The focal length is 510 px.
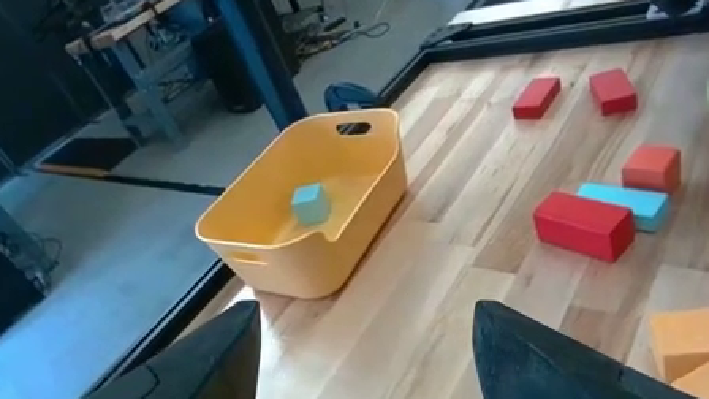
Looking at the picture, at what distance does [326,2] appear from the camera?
501.6cm

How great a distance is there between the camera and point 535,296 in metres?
0.368

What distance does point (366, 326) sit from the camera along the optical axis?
0.404 m

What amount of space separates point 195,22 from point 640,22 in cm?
339.8

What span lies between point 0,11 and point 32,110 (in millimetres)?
737

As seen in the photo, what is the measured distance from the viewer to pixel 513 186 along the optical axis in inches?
18.84

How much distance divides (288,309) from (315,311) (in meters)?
0.028

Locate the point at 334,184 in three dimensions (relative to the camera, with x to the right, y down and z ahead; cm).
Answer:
(-2.3, -1.6, 58.9)

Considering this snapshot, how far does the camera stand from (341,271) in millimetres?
441

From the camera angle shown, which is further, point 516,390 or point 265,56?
point 265,56

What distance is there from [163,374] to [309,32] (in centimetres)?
445.9

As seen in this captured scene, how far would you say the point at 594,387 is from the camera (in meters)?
0.069

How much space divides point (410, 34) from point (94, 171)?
8.164ft

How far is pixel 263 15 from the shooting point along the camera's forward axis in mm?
1984

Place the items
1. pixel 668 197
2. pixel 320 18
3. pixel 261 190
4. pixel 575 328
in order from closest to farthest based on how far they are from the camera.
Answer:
pixel 575 328
pixel 668 197
pixel 261 190
pixel 320 18

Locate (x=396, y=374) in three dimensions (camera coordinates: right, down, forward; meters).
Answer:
(0.029, 0.124, 0.356)

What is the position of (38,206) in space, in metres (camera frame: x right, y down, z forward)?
(-2.264, 0.050, 3.541)

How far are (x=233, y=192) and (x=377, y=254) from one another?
16.1cm

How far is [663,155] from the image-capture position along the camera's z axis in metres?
0.393

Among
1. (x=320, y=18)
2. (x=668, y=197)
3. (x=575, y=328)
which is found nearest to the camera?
(x=575, y=328)

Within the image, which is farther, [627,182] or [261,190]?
[261,190]

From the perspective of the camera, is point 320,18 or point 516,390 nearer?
point 516,390

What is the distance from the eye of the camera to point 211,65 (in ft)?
11.444
